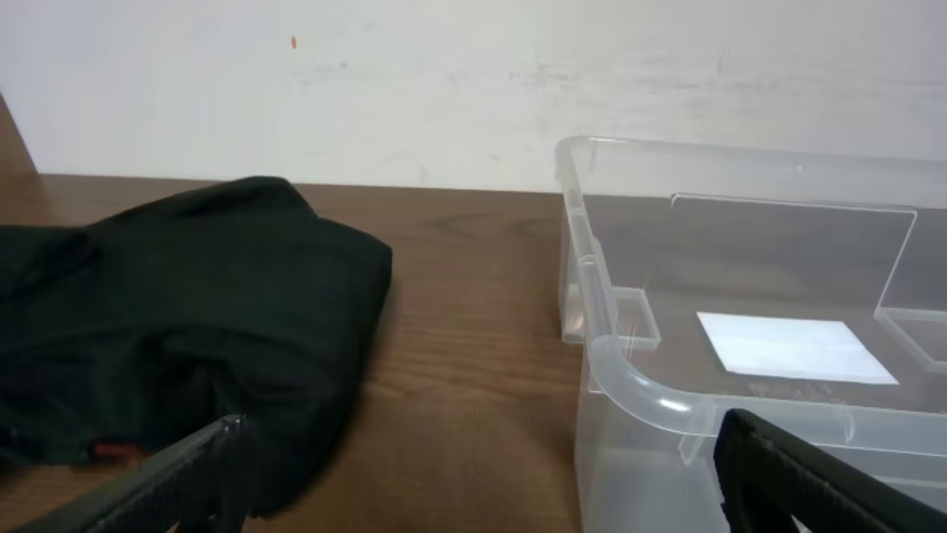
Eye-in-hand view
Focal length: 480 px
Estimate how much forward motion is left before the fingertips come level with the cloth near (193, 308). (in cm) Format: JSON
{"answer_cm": 16}
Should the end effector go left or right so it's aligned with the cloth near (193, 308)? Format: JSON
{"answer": "left"}
